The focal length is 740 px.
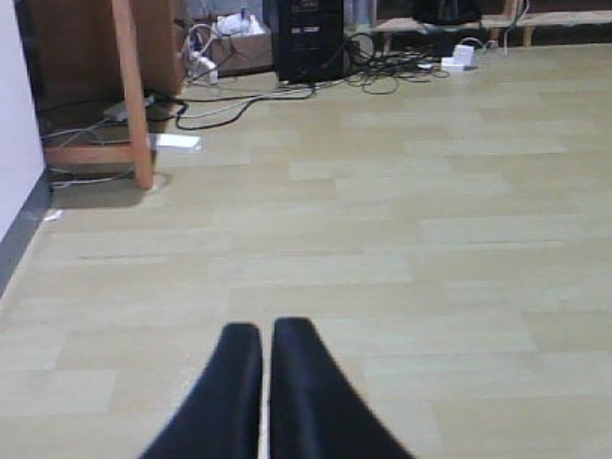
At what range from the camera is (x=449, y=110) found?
2487mm

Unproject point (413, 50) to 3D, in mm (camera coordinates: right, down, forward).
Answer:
(428, -718, 2981)

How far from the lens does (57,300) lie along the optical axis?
1.595m

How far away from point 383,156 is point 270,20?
103.8 centimetres

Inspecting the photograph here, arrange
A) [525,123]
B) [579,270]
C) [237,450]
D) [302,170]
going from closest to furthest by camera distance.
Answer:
[237,450]
[579,270]
[302,170]
[525,123]

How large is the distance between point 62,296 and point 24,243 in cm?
23.4

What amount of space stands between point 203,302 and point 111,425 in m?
0.367

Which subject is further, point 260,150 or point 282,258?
point 260,150

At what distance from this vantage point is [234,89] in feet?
9.368

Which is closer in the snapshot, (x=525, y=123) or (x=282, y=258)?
(x=282, y=258)

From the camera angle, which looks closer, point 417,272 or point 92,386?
point 92,386

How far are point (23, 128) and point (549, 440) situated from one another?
1.380 metres

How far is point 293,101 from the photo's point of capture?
2.733 meters

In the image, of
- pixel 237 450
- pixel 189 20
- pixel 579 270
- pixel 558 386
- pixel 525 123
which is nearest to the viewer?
pixel 237 450

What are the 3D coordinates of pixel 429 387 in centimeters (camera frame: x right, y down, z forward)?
(21.7, 27.9, 135.5)

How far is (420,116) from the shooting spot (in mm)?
2456

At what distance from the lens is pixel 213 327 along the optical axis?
150.4 cm

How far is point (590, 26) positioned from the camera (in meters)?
3.333

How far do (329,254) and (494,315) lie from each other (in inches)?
15.61

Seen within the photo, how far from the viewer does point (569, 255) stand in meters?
1.713

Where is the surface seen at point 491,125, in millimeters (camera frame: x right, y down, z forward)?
(579, -328, 2368)

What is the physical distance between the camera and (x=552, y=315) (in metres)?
1.535

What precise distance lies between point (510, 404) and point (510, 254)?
414 millimetres
